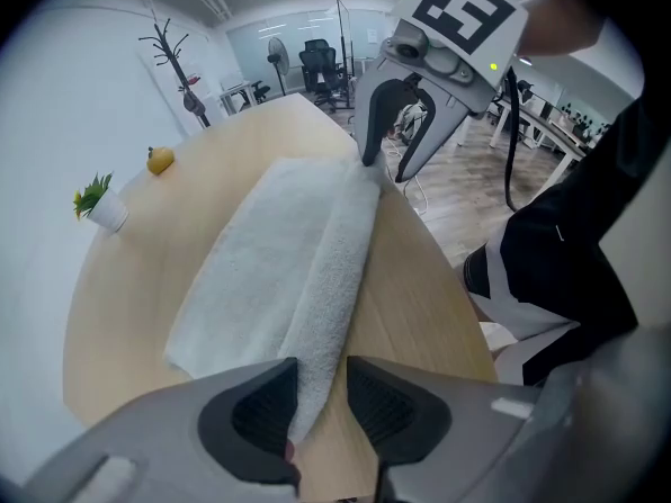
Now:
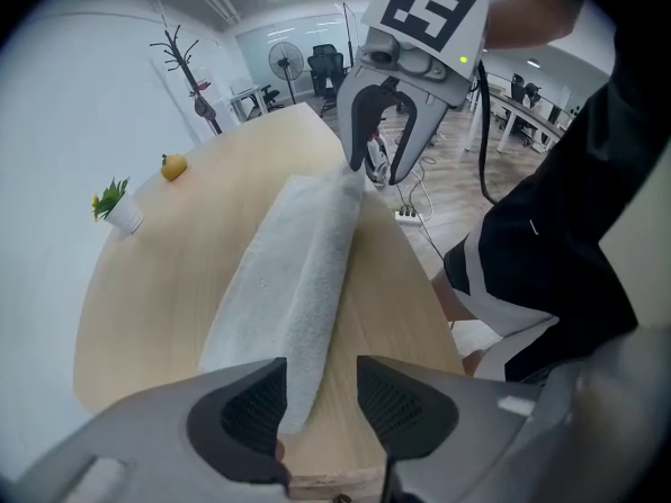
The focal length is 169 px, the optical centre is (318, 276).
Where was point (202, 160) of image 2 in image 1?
[190, 153]
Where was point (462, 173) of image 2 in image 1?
[455, 168]
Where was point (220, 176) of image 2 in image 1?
[209, 167]
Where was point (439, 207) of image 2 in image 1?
[434, 201]
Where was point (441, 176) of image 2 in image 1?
[435, 170]
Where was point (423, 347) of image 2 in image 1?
[453, 349]
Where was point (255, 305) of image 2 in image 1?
[254, 310]
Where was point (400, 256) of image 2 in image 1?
[420, 248]
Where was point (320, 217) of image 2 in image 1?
[326, 206]
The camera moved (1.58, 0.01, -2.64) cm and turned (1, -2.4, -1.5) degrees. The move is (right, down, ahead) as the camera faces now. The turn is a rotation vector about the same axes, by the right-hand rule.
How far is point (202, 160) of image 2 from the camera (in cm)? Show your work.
In image 1: (190, 153)
Lens distortion: too large to triangulate
Estimated depth ≈ 44.4 cm
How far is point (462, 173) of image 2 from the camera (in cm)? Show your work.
In image 1: (455, 168)
Lens distortion: too large to triangulate
Estimated depth ≈ 124.2 cm
